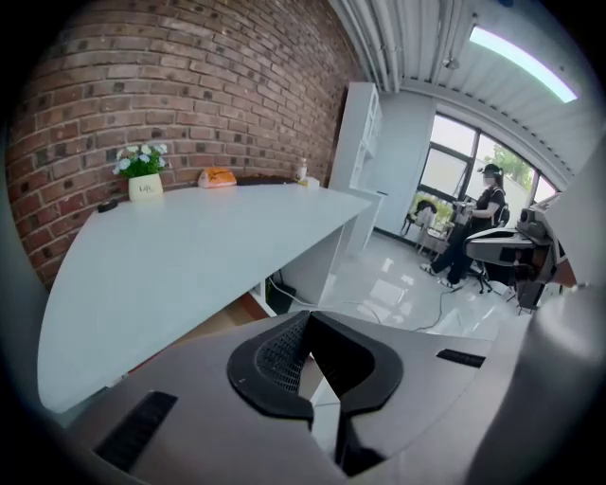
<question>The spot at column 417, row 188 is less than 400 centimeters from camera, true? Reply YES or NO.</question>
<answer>YES</answer>
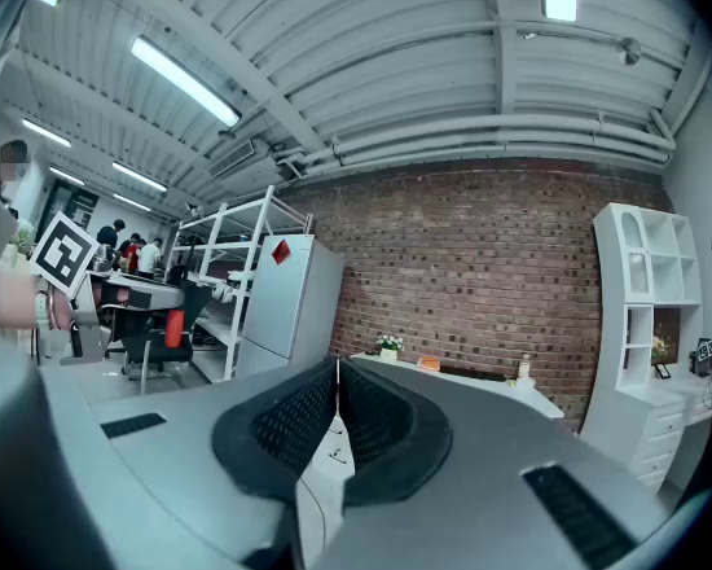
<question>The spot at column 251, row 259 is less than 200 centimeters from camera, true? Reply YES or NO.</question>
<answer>YES</answer>
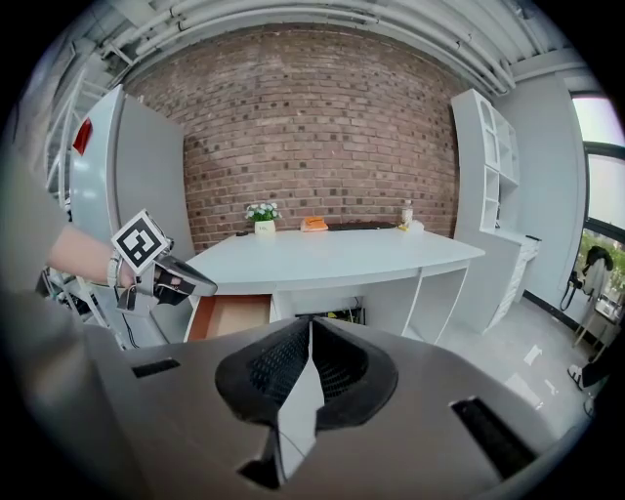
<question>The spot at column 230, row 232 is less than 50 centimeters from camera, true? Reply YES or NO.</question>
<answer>NO</answer>
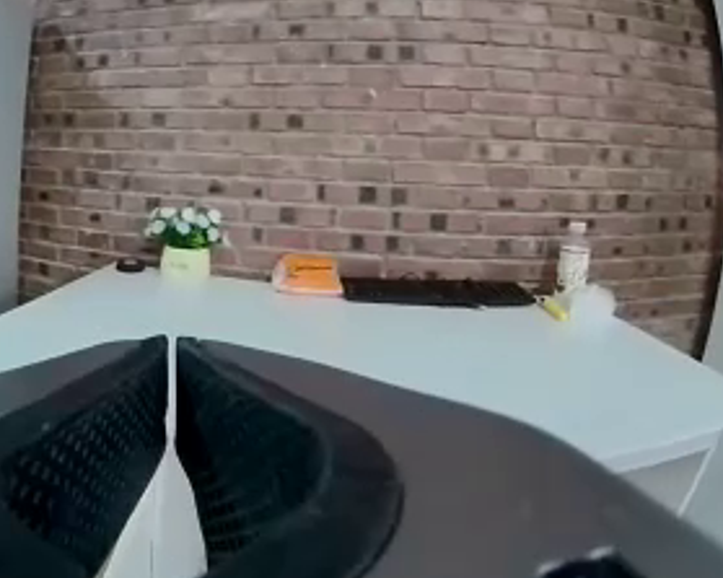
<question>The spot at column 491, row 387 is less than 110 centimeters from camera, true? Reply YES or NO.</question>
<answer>YES</answer>
